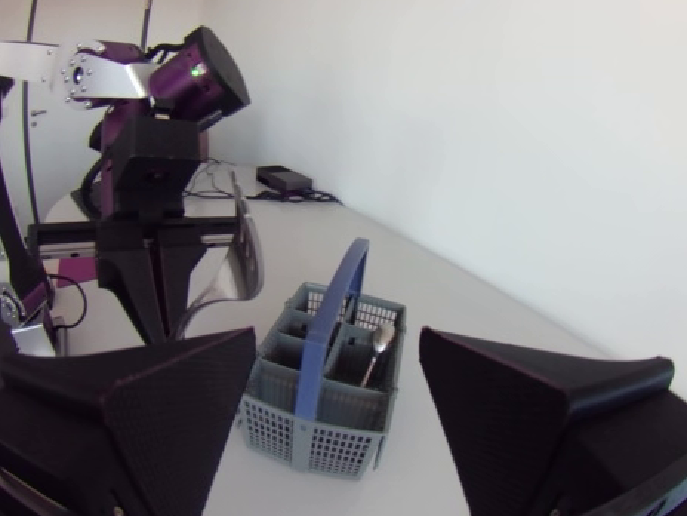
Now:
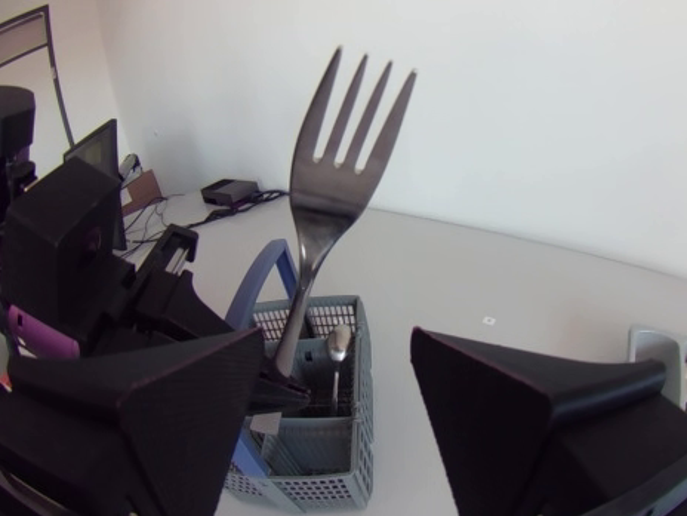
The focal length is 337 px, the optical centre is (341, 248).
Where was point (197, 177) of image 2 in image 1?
[254, 154]
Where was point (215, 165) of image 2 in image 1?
[275, 149]
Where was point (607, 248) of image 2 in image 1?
[601, 339]
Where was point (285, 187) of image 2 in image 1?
[337, 194]
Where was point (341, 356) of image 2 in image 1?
[381, 349]
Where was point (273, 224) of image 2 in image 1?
[318, 223]
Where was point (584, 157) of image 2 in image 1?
[607, 257]
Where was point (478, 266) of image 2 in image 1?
[492, 319]
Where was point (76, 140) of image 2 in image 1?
hidden
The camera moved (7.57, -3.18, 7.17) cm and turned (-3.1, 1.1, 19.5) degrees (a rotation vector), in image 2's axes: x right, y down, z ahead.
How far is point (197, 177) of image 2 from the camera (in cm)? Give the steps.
Match in image 1: (254, 154)
Lens distortion: too large to triangulate
Depth by eye ~ 156.8 cm
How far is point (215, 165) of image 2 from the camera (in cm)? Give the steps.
Match in image 1: (275, 149)
Lens distortion: too large to triangulate
Depth by eye ~ 137.7 cm
